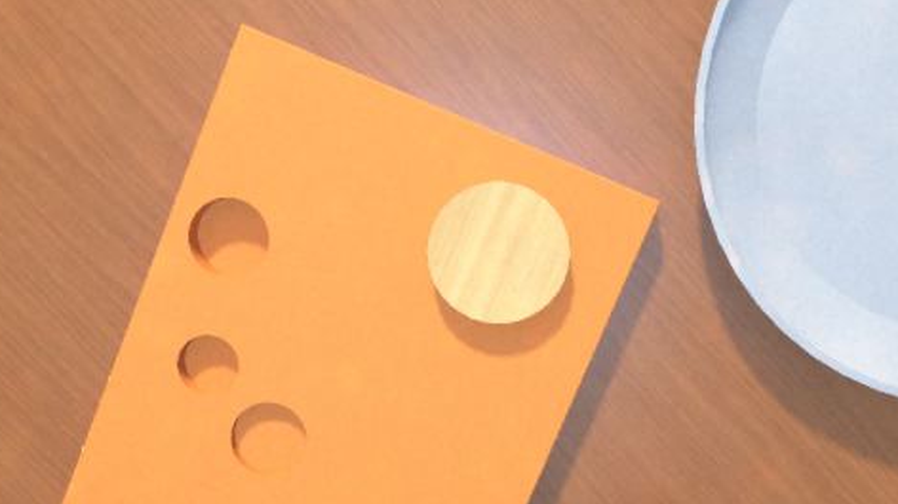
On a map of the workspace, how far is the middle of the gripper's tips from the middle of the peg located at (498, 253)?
5cm
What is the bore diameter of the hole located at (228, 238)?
3cm
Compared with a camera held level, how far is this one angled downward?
83 degrees
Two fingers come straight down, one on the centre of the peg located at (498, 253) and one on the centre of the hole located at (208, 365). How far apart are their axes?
10cm
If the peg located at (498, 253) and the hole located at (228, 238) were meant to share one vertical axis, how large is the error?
9cm
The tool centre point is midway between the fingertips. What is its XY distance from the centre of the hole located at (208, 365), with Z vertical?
11cm
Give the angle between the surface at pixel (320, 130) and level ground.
0 degrees
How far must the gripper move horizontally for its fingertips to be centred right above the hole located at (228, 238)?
11cm
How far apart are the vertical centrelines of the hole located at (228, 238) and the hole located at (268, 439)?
7cm
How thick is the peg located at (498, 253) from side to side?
5cm
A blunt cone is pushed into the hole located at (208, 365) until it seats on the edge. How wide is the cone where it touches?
2cm
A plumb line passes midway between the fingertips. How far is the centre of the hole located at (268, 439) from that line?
9cm
